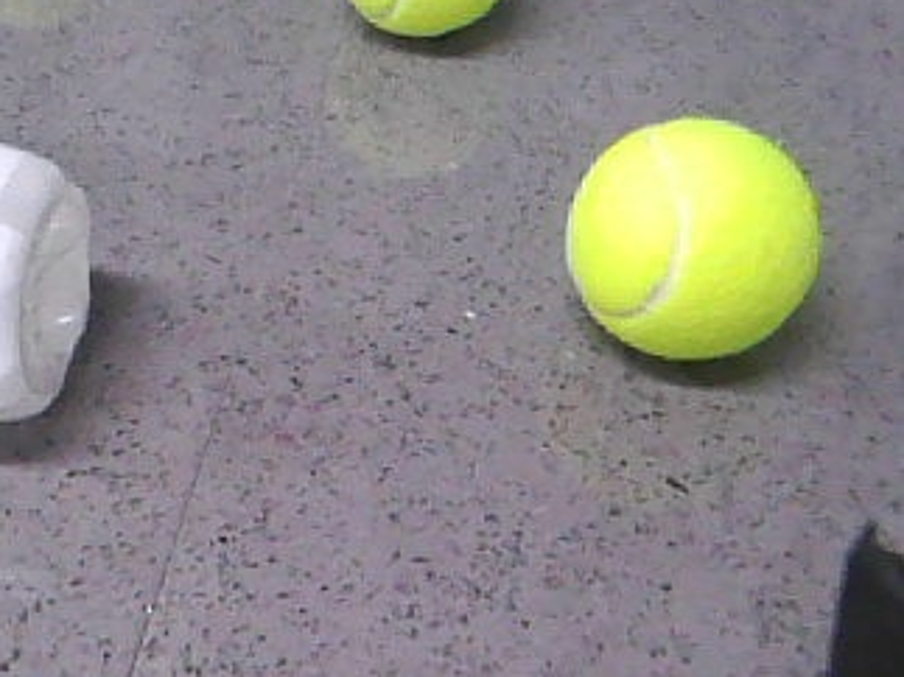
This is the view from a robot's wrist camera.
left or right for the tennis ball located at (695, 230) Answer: right
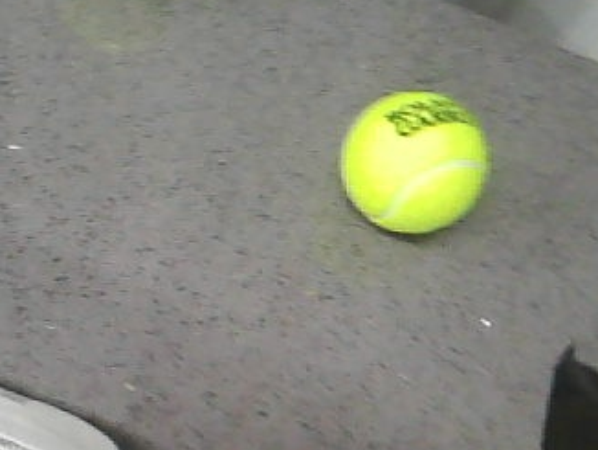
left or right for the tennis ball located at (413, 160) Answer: right
